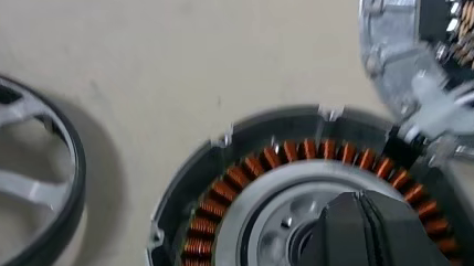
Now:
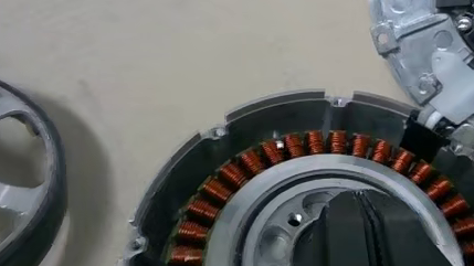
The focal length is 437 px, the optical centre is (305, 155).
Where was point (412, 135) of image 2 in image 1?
[393, 146]
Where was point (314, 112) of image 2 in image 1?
[308, 123]
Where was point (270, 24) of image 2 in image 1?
[267, 35]
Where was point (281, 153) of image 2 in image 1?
[278, 158]
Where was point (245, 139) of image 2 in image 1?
[247, 144]
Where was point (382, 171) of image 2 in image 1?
[367, 176]
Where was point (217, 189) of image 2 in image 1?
[223, 190]
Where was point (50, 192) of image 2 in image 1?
[74, 188]
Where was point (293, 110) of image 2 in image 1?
[290, 122]
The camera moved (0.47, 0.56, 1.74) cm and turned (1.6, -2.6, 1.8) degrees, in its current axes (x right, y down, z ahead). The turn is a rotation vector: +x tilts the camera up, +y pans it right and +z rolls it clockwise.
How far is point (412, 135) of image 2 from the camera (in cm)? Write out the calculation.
In image 1: (393, 146)
Lens distortion: small
Without the rotation = (393, 146) rotated by (-1.6, 2.6, -1.8) degrees = (414, 155)
Parallax in y = 155 - 135 = 20 px
Pixels from centre = 155 - 155 = 0 px
Depth = (focal length · move down - pixels from centre · move ahead) / parallax = (437 · 0.56 - 0 · 1.74) / 20 = (244.72 - 0) / 20 = 244.72 / 20 = 12.2 cm
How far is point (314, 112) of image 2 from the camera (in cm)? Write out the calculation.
In image 1: (308, 123)
Lens distortion: small
Without the rotation = (308, 123) rotated by (-1.6, 2.6, -1.8) degrees = (327, 135)
Parallax in y = 135 - 112 = 23 px
Pixels from centre = 135 - 155 = -20 px
Depth = (focal length · move down - pixels from centre · move ahead) / parallax = (437 · 0.56 - (-20) · 1.74) / 23 = (244.72 - (-34.8)) / 23 = 279.52 / 23 = 12.2 cm
